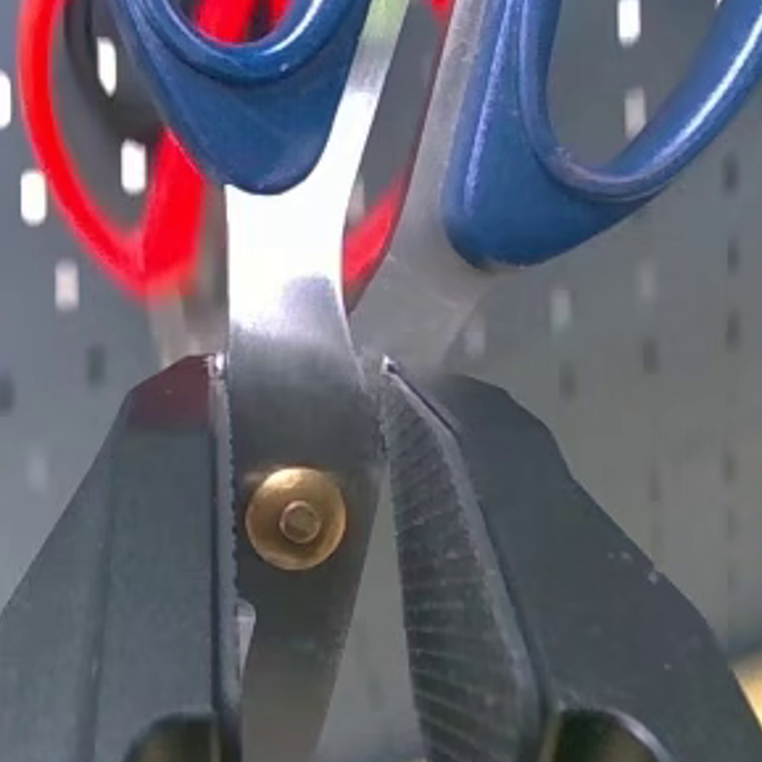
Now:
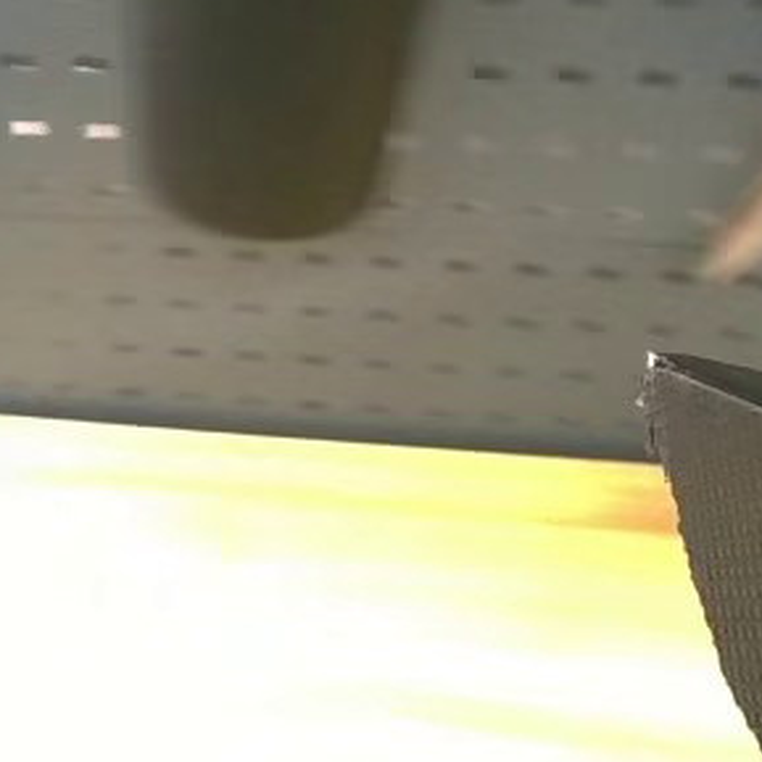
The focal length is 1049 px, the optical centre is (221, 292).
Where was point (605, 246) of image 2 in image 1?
hidden
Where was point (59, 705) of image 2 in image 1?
out of view
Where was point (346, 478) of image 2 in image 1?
out of view
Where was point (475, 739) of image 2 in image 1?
out of view
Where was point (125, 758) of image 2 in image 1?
out of view
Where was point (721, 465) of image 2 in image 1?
on the gripper
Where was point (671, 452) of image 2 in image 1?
on the gripper
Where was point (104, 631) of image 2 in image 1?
out of view
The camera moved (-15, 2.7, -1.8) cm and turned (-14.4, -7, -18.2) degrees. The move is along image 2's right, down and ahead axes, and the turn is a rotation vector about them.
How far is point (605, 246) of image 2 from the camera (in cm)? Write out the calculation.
Match in image 1: hidden, so can't triangulate
Depth ≈ 33.1 cm
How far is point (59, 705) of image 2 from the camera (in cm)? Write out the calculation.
Match in image 1: out of view, so can't triangulate
Depth ≈ 33.8 cm
